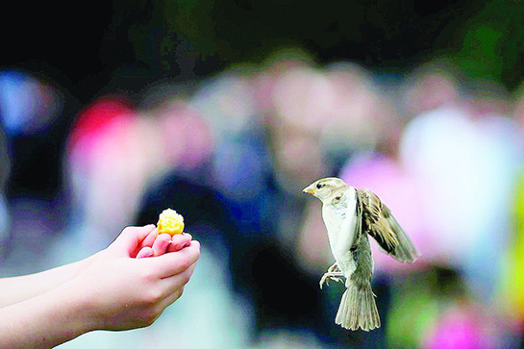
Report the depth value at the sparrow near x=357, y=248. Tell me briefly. Around 29.2 in.
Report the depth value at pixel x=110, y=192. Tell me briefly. Around 41.4 in.
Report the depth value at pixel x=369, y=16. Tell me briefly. Around 38.6 in.
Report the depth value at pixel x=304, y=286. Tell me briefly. Around 38.7 in.
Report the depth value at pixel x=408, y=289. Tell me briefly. Around 38.2 in.
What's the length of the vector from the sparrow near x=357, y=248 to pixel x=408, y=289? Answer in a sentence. It comes to 9.8 in.
